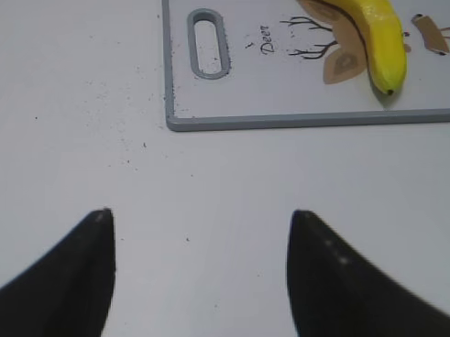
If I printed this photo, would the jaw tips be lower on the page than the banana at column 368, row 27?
Yes.
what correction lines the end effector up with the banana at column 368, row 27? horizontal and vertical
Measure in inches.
You'd go 6.9 inches to the right and 0.2 inches up.
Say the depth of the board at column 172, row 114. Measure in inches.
I'd say 16.9 inches.
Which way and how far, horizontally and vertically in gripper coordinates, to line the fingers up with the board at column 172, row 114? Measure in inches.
The sideways and vertical offset from the gripper's axis to the board at column 172, row 114 is 0.9 inches to the left and 2.7 inches down.
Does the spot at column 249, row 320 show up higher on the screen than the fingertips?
No.
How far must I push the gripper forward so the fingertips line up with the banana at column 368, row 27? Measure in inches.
14.3 inches.
